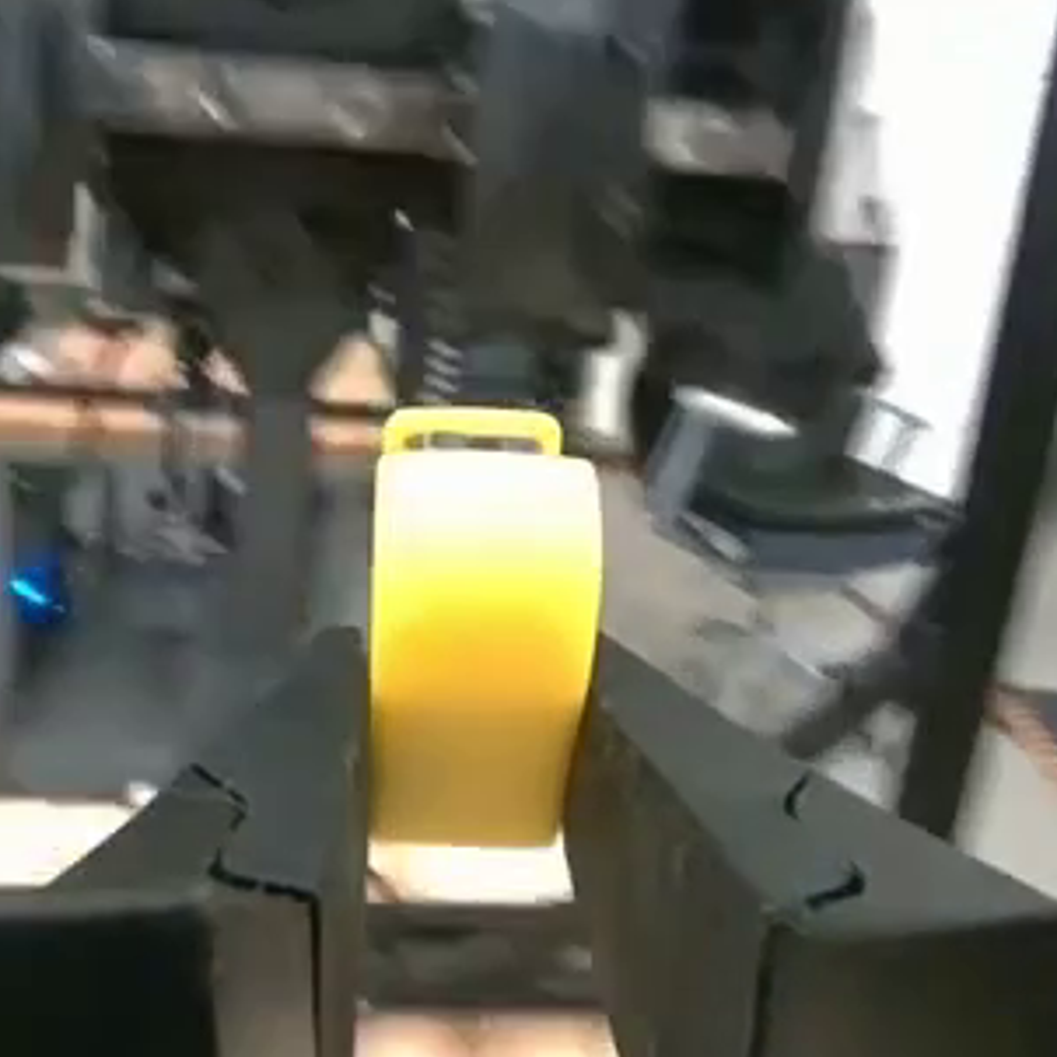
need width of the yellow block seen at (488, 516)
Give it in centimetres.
1.7 cm

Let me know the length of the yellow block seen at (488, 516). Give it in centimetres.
3.7 cm

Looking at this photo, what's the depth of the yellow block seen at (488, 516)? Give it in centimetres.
8.5 cm

